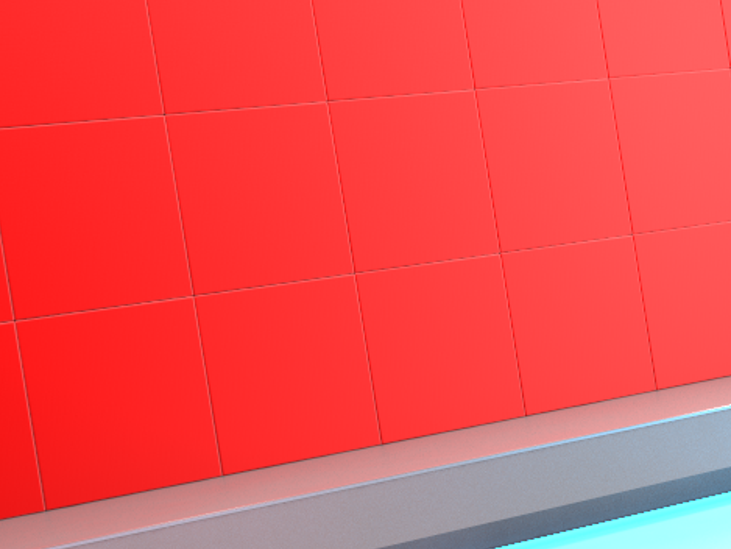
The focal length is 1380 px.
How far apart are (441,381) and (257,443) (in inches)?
24.2

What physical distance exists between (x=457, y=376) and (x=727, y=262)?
110 cm

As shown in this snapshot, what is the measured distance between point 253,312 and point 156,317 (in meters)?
0.28

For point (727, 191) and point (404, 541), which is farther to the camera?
point (727, 191)

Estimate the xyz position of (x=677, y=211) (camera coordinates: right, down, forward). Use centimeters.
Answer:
(100, -20, 456)

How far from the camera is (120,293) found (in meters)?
3.67

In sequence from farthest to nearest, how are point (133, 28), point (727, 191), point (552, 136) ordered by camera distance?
point (727, 191)
point (552, 136)
point (133, 28)

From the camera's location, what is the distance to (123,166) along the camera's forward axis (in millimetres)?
3711

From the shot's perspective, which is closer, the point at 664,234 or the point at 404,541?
the point at 404,541

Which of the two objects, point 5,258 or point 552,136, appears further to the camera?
point 552,136

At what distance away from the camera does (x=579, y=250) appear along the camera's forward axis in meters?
4.36

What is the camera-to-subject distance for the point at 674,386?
4.48 meters

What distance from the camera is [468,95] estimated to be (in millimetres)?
4237

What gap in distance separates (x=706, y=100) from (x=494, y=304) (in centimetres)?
108

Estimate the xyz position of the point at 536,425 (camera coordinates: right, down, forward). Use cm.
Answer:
(47, 42, 385)

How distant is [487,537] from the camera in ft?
11.2

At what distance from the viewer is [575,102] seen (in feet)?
14.5

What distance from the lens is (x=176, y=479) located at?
368cm

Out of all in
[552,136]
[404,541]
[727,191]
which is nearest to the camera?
[404,541]

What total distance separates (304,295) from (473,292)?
555 mm

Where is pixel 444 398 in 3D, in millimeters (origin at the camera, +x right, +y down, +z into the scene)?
(233, 367, 4086)

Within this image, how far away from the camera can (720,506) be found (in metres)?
3.55

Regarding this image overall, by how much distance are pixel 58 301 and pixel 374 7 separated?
1.30 meters
